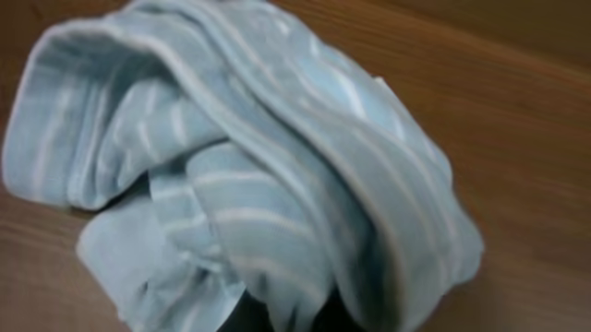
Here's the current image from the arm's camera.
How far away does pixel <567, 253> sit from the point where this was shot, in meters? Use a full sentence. From the viewpoint of this photo, pixel <567, 253> is 0.121 m away.
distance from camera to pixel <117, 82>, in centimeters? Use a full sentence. Relative to the camera, pixel <117, 82> sits at a depth of 10.1 cm.
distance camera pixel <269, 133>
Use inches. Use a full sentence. The estimated depth of pixel <269, 133> from the camera is 3.5 in.
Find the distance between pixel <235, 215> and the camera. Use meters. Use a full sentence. The distance between the lens and pixel <235, 215> is 0.082 m.
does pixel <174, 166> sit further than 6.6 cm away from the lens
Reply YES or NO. YES.
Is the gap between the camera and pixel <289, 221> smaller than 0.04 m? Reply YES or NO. NO.
